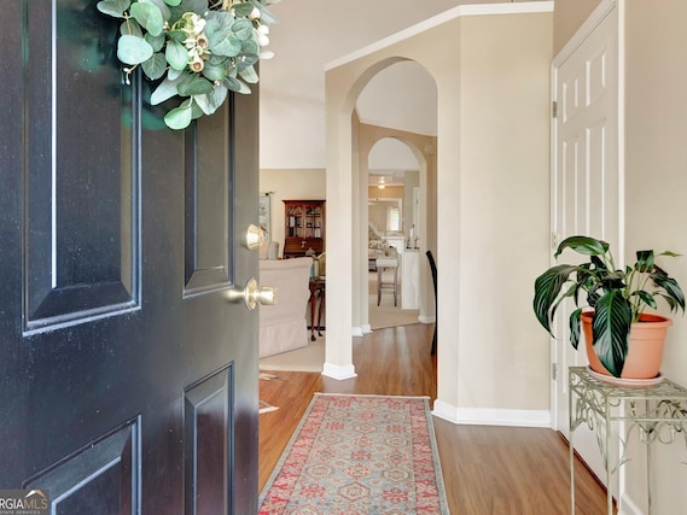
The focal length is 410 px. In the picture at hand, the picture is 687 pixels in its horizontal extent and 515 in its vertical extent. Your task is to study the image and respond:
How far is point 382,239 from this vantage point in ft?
35.2

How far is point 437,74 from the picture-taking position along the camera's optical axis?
267cm

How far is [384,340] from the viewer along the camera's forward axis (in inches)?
184

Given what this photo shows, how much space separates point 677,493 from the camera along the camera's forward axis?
1310 mm

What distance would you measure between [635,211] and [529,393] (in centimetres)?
137

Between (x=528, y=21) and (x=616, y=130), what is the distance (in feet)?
3.89

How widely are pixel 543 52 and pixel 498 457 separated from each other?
2.36m

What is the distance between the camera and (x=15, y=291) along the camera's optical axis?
42 centimetres

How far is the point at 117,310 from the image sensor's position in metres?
0.56

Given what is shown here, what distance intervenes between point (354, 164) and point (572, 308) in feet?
9.52

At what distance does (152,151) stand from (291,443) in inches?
80.3

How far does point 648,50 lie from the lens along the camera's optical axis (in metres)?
1.48

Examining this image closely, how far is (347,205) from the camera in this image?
3.41 m

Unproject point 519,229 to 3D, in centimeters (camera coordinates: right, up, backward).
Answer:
(110, 17, -250)

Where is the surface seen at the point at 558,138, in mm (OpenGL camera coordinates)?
(1257, 697, -2347)

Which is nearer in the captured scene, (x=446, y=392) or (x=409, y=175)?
(x=446, y=392)

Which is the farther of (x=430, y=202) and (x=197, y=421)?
(x=430, y=202)

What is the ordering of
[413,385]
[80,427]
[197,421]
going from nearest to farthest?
[80,427], [197,421], [413,385]

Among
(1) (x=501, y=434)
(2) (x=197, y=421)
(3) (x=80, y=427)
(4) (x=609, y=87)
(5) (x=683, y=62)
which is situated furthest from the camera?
(1) (x=501, y=434)

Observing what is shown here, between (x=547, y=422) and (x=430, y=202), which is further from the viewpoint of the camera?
(x=430, y=202)

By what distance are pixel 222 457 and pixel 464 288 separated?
1.98 m

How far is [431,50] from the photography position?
2691 millimetres

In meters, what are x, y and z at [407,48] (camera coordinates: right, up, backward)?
(0.45, 1.45, -2.83)
